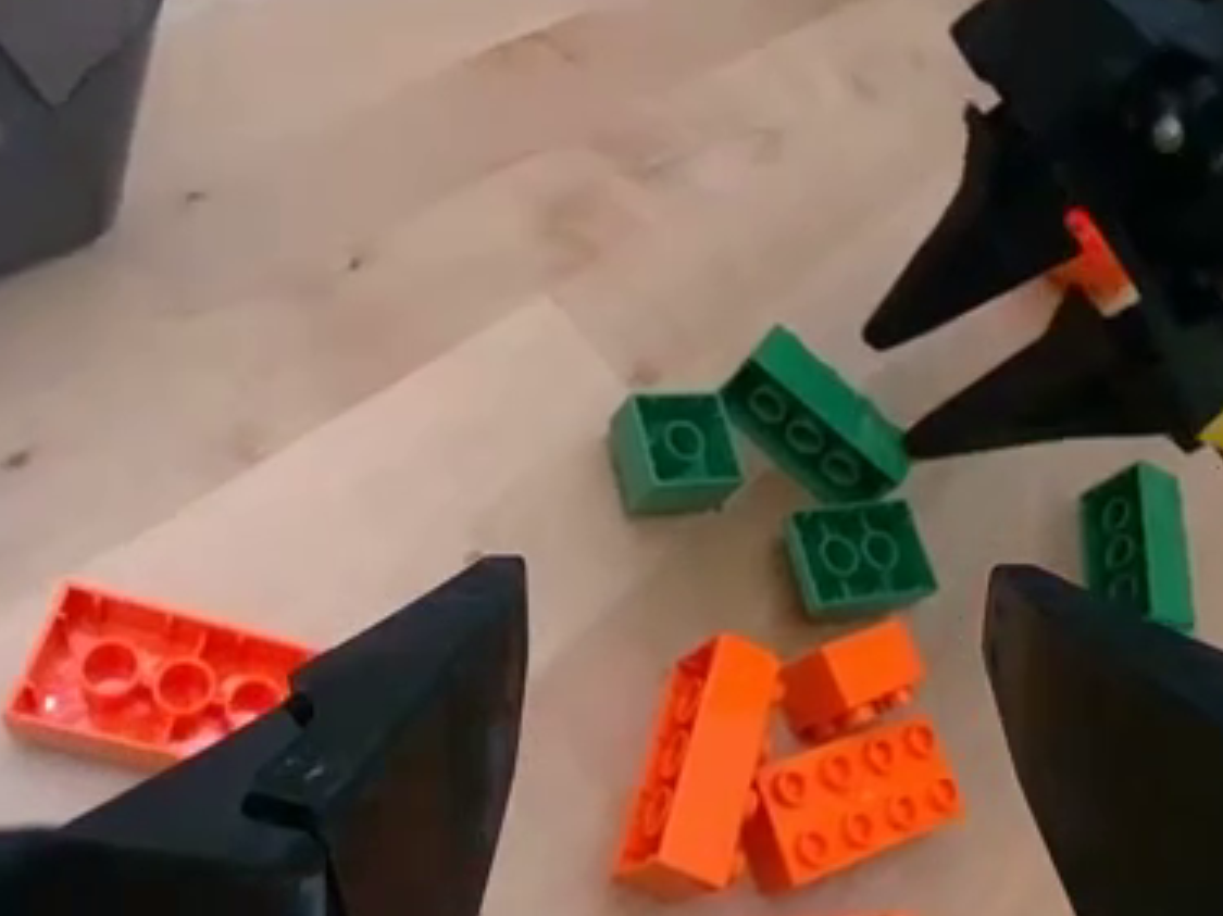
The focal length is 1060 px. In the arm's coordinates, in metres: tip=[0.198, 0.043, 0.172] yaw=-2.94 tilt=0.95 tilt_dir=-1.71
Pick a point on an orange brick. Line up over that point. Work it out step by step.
Orange brick: pixel (852, 682)
Where the gripper would land: (373, 864)
Offset right in the image ≈ 0.121 m
Offset up in the image ≈ 0.052 m
Image right, in the arm's axes = (cos(yaw), sin(yaw)) = (cos(-2.94), sin(-2.94)) = (-0.980, -0.200)
Image up, in the arm's axes = (-sin(yaw), cos(yaw)) = (0.200, -0.980)
Move = offset right × image right + offset up × image up = 0.121 × (-0.980, -0.200) + 0.052 × (0.200, -0.980) = (-0.108, -0.075) m
Goal = tip + move = (0.198, 0.043) + (-0.108, -0.075) = (0.090, -0.032) m
Length of the move = √((-0.108)² + (-0.075)²) = 0.131 m
Already lined up (within 0.02 m)? 0.131 ≥ 0.02, so no
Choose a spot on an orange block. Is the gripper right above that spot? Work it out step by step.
Orange block: pixel (679, 855)
Where the gripper would land: (373, 864)
Offset right in the image ≈ 0.068 m
Offset up in the image ≈ 0.002 m
Image right, in the arm's axes = (cos(yaw), sin(yaw)) = (cos(-2.94), sin(-2.94)) = (-0.980, -0.200)
Image up, in the arm's axes = (-sin(yaw), cos(yaw)) = (0.200, -0.980)
Move = offset right × image right + offset up × image up = 0.068 × (-0.980, -0.200) + 0.002 × (0.200, -0.980) = (-0.066, -0.016) m
Goal = tip + move = (0.198, 0.043) + (-0.066, -0.016) = (0.132, 0.027) m
Length of the move = √((-0.066)² + (-0.016)²) = 0.068 m
Lined up (within 0.02 m)? 0.068 ≥ 0.02, so no
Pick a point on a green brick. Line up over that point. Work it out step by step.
Green brick: pixel (800, 412)
Where the gripper would land: (373, 864)
Offset right in the image ≈ 0.118 m
Offset up in the image ≈ 0.146 m
Image right, in the arm's axes = (cos(yaw), sin(yaw)) = (cos(-2.94), sin(-2.94)) = (-0.980, -0.200)
Image up, in the arm's axes = (-sin(yaw), cos(yaw)) = (0.200, -0.980)
Move = offset right × image right + offset up × image up = 0.118 × (-0.980, -0.200) + 0.146 × (0.200, -0.980) = (-0.086, -0.167) m
Goal = tip + move = (0.198, 0.043) + (-0.086, -0.167) = (0.112, -0.124) m
Length of the move = √((-0.086)² + (-0.167)²) = 0.188 m
Already lined up (within 0.02 m)? 0.188 ≥ 0.02, so no
